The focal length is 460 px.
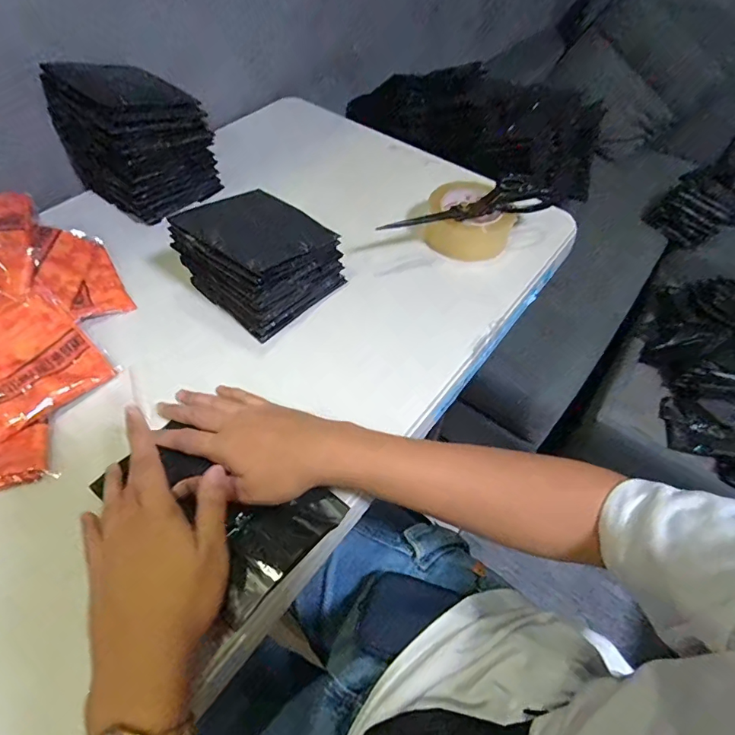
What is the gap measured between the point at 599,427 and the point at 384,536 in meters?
0.63

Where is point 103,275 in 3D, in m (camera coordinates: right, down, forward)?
(-0.321, -0.112, 0.555)

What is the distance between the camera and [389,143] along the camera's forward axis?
0.81 metres

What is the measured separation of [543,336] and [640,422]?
0.27 meters

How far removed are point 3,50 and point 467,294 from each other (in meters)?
0.63

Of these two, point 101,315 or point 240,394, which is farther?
point 101,315

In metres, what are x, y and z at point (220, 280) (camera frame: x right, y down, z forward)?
(-0.162, -0.096, 0.504)

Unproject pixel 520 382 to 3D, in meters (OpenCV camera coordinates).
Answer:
(0.331, 0.032, 0.987)

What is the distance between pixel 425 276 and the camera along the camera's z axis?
1.974 ft

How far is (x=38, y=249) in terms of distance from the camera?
1.674 feet

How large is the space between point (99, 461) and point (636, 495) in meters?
0.48

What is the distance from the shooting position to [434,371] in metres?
0.62

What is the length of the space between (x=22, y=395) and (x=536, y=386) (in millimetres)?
884

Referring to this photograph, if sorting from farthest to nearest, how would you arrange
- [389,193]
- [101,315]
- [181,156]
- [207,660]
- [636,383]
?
[636,383]
[389,193]
[181,156]
[101,315]
[207,660]

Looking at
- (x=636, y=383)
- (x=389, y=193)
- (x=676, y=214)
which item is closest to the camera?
(x=389, y=193)

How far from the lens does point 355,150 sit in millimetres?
846

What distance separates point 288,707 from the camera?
431mm

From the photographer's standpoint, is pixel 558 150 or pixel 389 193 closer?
pixel 389 193

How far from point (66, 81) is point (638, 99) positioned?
135.5cm

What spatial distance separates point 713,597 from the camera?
284mm

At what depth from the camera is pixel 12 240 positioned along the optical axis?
1.617ft

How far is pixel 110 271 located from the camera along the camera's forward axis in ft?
1.85

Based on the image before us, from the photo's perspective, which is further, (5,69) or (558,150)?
(558,150)
